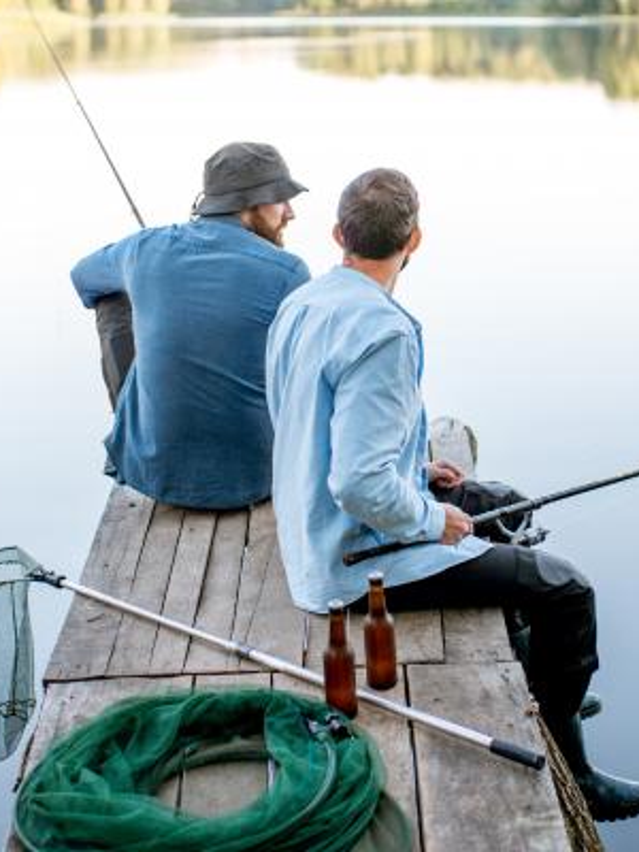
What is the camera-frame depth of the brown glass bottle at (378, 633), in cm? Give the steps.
Opposite edges: (375, 573), (383, 691)
Physical span parallel to the image plane ~ 24.8 cm
Apparent span = sqrt((383 - 375)**2 + (691 - 573)**2) = 118 px
Focal length ~ 1540 px
Distance from the camera = focal length * physical span / apparent span = 1540 * 24.8 / 118 = 323.7 cm
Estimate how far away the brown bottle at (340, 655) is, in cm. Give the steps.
Opposite edges: (336, 605), (343, 714)
Physical span parallel to the image plane ~ 22.4 cm
Apparent span = sqrt((343 - 336)**2 + (714 - 605)**2) = 109 px
Distance from the camera = focal length * physical span / apparent span = 1540 * 22.4 / 109 = 316.5 cm
